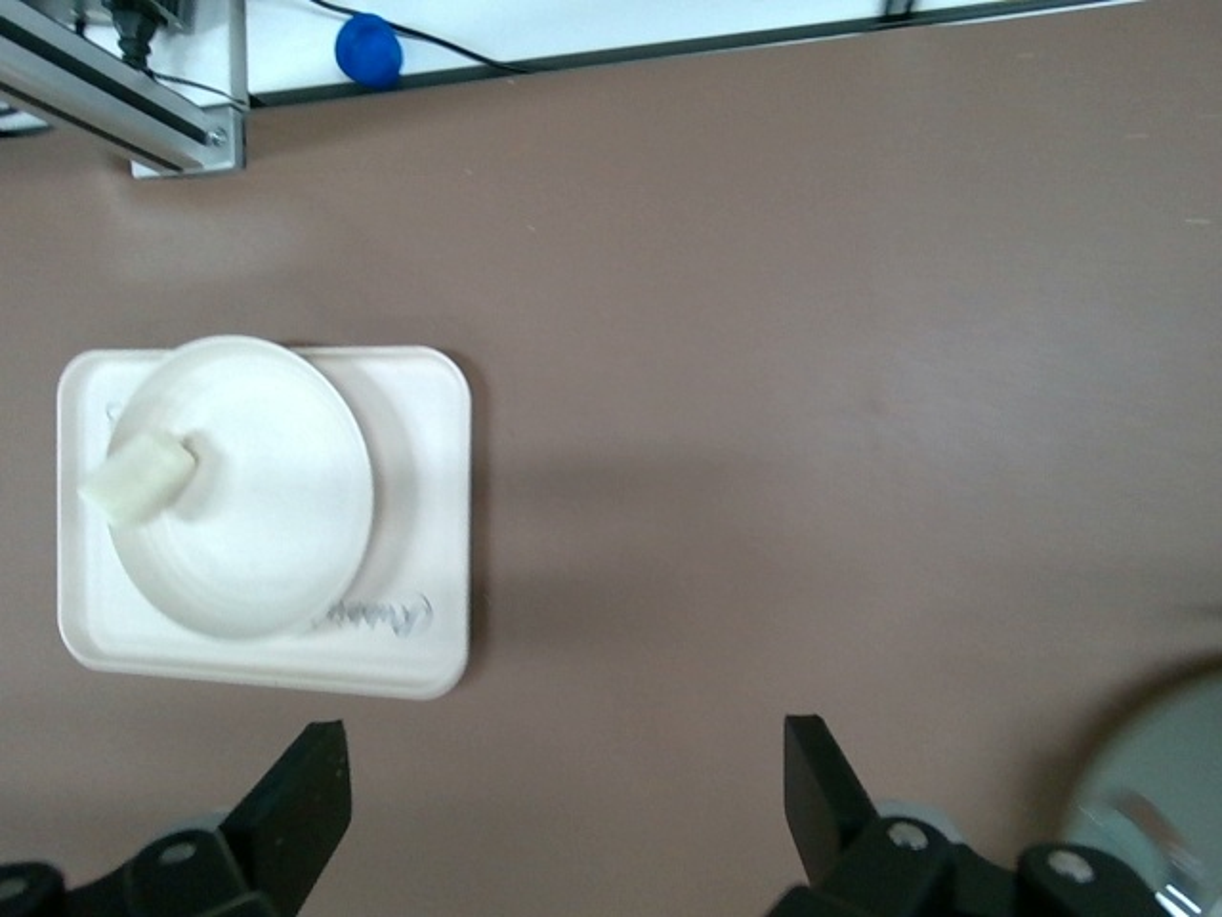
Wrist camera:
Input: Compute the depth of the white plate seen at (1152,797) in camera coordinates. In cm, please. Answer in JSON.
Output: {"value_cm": 33.4}
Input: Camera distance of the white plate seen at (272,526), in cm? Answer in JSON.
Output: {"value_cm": 49.3}
